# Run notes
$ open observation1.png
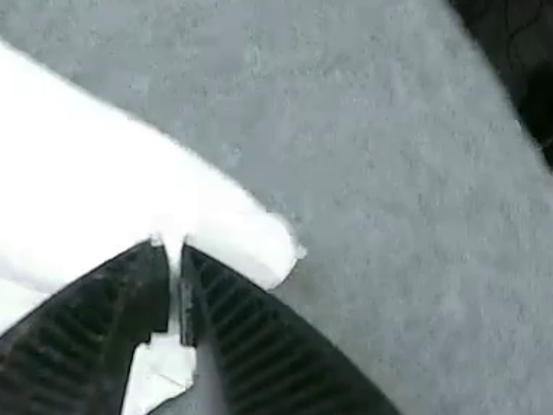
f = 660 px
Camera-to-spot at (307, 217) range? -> Approximately 34.4 centimetres
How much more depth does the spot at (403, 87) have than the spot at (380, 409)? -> Approximately 28.2 centimetres
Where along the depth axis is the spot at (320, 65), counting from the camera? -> Approximately 35.2 centimetres
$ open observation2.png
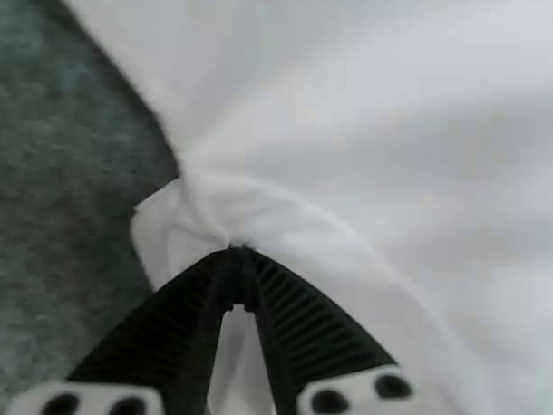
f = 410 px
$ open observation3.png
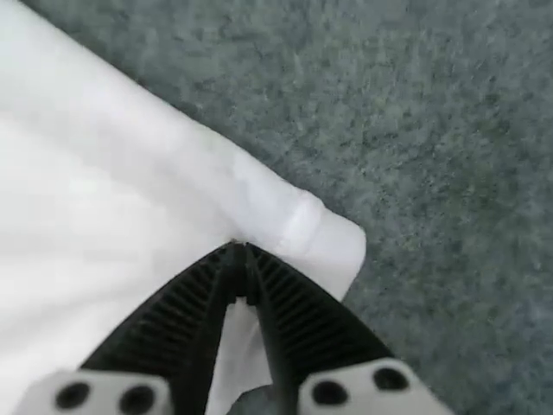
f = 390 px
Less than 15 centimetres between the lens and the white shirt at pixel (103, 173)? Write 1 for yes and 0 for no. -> 1
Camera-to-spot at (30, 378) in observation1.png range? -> Approximately 9.2 centimetres
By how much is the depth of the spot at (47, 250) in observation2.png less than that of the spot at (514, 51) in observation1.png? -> 112.2 centimetres
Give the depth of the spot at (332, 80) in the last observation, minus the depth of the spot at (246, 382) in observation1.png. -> 2.3 centimetres
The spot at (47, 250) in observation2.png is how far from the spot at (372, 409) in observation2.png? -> Approximately 10.2 centimetres
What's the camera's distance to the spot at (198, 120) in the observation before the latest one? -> Approximately 11.0 centimetres
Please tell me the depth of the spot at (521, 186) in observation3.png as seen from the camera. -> Approximately 13.9 centimetres
